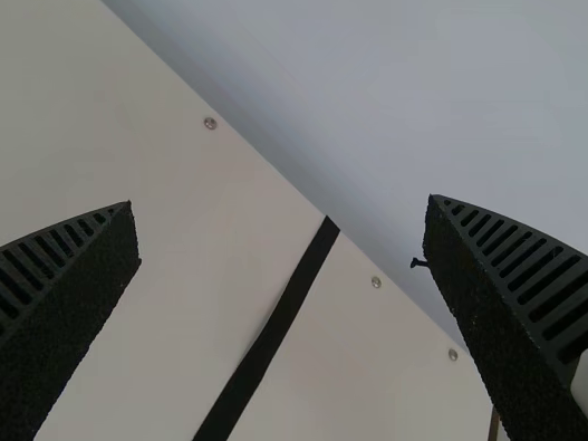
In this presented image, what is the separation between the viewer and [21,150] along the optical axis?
34.8cm

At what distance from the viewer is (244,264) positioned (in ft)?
1.382

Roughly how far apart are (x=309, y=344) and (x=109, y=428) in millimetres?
186

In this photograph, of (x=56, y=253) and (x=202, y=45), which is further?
(x=202, y=45)

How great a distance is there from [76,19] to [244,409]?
391 mm

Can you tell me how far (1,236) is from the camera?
31.9 centimetres

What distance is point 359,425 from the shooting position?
1.384 ft

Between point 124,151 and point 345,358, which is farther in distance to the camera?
point 345,358

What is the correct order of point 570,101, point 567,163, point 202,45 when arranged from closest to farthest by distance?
point 570,101, point 567,163, point 202,45

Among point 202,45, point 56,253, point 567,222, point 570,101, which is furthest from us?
point 202,45

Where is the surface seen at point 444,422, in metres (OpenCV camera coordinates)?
(0.168, 0.225, 0.483)

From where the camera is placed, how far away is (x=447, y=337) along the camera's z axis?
21.25 inches

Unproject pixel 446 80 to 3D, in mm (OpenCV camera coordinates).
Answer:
(138, -126, 388)

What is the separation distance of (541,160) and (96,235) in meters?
0.408

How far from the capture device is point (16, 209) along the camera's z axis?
33.1 centimetres

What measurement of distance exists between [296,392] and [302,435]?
0.036 m

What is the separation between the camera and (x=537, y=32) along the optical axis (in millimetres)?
334

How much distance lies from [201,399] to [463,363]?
340mm

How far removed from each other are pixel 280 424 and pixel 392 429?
0.132 m

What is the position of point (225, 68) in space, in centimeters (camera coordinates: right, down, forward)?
(-7.4, -16.5, 47.6)

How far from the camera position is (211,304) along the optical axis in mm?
387

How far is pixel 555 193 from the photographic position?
0.412 meters
